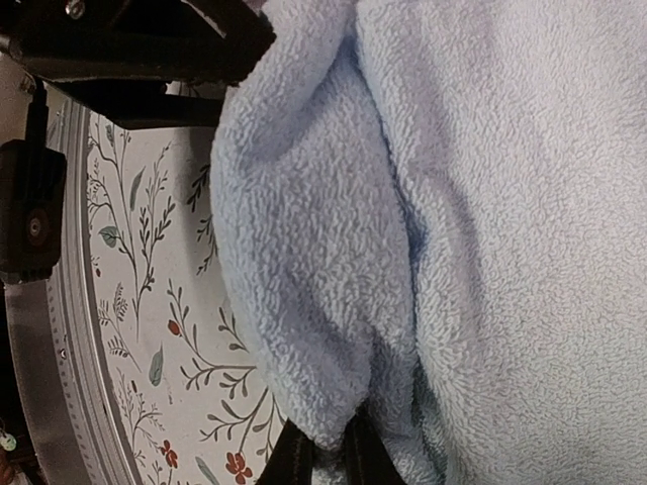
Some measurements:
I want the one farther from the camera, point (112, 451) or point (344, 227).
point (112, 451)
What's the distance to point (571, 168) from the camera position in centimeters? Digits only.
8.5
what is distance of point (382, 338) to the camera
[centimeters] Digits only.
9.3
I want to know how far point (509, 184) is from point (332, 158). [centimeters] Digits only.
5.4
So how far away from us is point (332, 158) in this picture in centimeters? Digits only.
9.5
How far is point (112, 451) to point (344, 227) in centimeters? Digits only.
27.7
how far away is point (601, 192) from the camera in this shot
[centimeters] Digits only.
8.0
